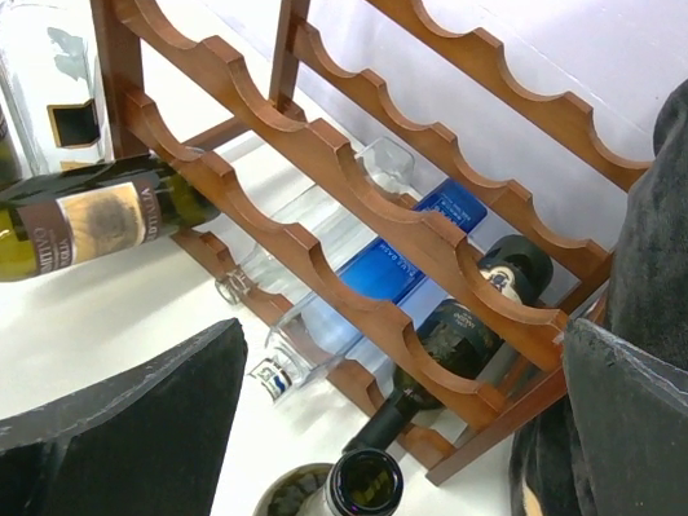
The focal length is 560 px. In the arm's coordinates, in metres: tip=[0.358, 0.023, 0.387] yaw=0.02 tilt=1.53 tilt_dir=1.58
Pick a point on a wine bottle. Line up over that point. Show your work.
Wine bottle: at (325, 510)
Going straight down, the gripper lands at: (293, 498)
Offset right in the picture ~ 0.005 m
Offset up in the picture ~ -0.021 m
Picture right, in the arm's axes = (cos(yaw), sin(yaw)) = (cos(0.02), sin(0.02)) = (1.000, 0.020)
Picture up, in the arm's axes = (-sin(yaw), cos(yaw)) = (-0.020, 1.000)
Move = offset right * picture right + offset up * picture up = 0.005 * (1.000, 0.020) + (-0.021) * (-0.020, 1.000) = (0.005, -0.021) m
New position = tip + move = (0.358, 0.023) + (0.005, -0.021) = (0.363, 0.002) m
Length of the move = sqrt(0.005**2 + (-0.021)**2) = 0.022 m
Lined up already (within 0.02 m)? 0.022 >= 0.02, so no
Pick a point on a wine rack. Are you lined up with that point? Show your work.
Wine rack: at (497, 408)
Going straight down, the gripper lands at: (293, 498)
Offset right in the picture ~ 0.145 m
Offset up in the picture ~ 0.084 m
Picture right, in the arm's axes = (cos(yaw), sin(yaw)) = (cos(0.02), sin(0.02)) = (1.000, 0.020)
Picture up, in the arm's axes = (-sin(yaw), cos(yaw)) = (-0.020, 1.000)
Move = offset right * picture right + offset up * picture up = 0.145 * (1.000, 0.020) + 0.084 * (-0.020, 1.000) = (0.143, 0.087) m
New position = tip + move = (0.358, 0.023) + (0.143, 0.087) = (0.501, 0.110) m
Length of the move = sqrt(0.143**2 + 0.087**2) = 0.167 m
Lined up (within 0.02 m)? 0.167 >= 0.02, so no
